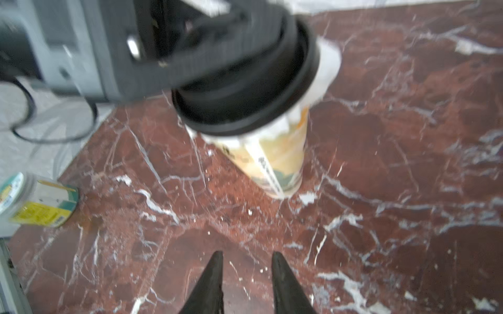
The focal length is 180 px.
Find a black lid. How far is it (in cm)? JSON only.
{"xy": [226, 105], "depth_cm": 8.9}
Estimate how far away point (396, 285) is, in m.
0.169
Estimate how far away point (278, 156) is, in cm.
13.7
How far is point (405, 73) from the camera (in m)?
0.256
